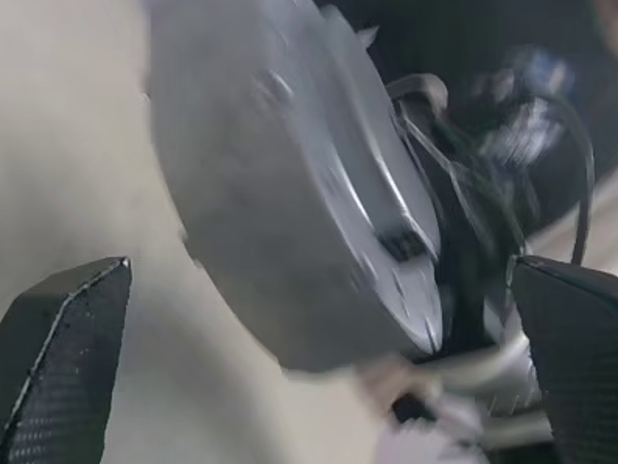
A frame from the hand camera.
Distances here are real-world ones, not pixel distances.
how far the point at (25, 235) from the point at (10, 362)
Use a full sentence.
Measured in 3D, the distance from the point at (25, 235) to the point at (10, 362) is 0.19 m.
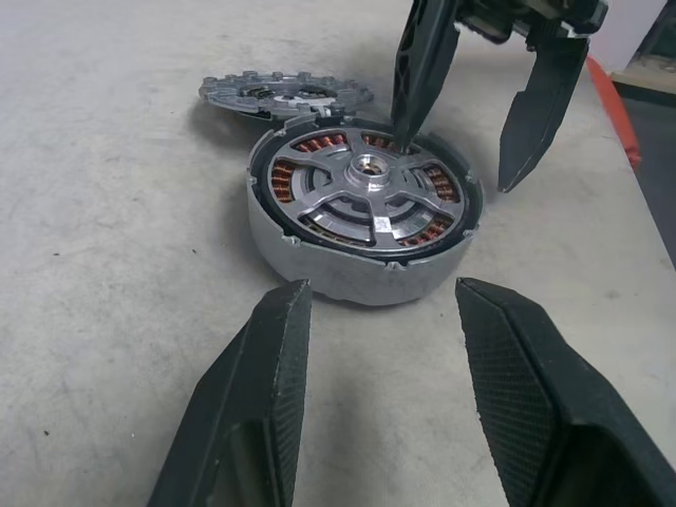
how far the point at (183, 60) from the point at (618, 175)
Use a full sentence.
Measured in 3D, the distance from the point at (183, 60) to the point at (618, 175) is 0.25 m.
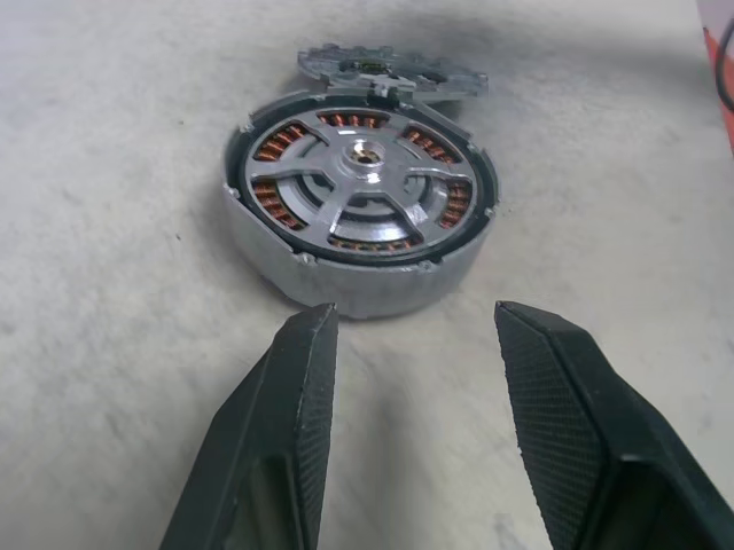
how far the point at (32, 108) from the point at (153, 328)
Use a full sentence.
Measured in 3D, the distance from the point at (32, 108) to the point at (153, 328) is 0.11 m.
